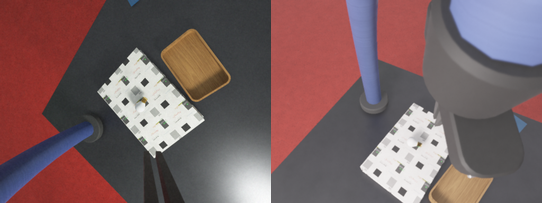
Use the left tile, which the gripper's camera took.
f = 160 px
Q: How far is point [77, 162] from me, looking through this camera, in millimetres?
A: 1504 millimetres
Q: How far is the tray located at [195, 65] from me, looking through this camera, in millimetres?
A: 376 millimetres
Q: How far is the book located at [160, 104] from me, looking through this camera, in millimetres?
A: 385 millimetres
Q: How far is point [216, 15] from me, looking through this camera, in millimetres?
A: 351 millimetres
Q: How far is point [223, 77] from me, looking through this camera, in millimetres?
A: 361 millimetres
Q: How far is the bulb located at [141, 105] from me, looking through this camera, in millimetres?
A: 379 millimetres
